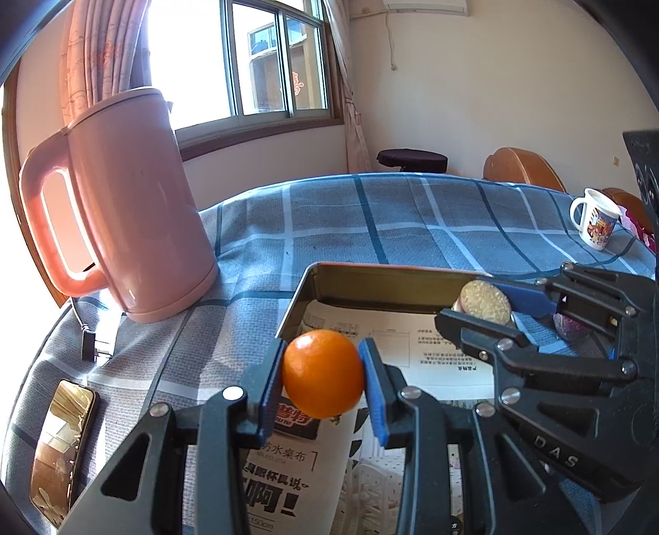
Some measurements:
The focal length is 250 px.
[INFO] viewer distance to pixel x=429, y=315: 20 centimeters
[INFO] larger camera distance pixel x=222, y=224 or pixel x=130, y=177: pixel x=222, y=224
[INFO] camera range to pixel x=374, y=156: 229 centimeters
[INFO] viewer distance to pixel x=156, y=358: 18 centimeters
